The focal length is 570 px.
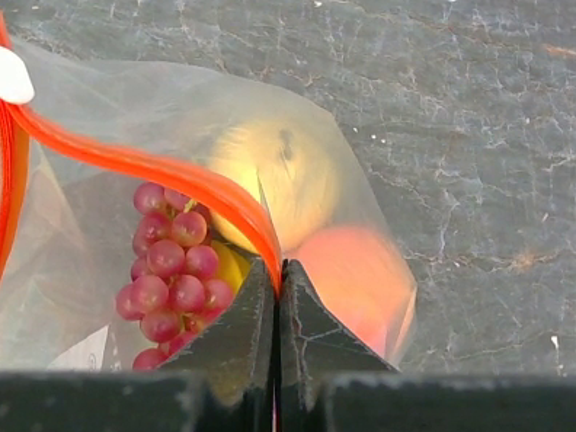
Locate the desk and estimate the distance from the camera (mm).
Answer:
(474, 26), 423 mm

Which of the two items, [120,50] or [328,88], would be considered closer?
[120,50]

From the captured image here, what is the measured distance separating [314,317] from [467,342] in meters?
0.300

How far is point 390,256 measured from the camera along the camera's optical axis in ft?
1.225

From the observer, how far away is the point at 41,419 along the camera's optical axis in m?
0.033

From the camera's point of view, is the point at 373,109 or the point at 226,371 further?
the point at 373,109

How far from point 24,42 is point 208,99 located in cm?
12.1

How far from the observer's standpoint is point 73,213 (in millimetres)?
346

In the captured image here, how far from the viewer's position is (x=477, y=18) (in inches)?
16.73

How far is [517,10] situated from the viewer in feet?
1.423

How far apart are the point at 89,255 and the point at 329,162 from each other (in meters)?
0.163

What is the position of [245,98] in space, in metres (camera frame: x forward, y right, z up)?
(0.375, -0.028, 0.078)

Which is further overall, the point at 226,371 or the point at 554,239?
the point at 554,239

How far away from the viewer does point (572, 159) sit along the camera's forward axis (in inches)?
16.42

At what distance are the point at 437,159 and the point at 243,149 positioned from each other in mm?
136

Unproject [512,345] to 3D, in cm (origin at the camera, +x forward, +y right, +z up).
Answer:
(37.9, 15.0, -8.6)

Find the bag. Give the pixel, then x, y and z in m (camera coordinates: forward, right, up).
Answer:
(146, 114), at (0.366, -0.092, 0.066)

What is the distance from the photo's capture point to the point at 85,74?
357mm

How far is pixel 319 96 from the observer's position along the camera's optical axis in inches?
15.20
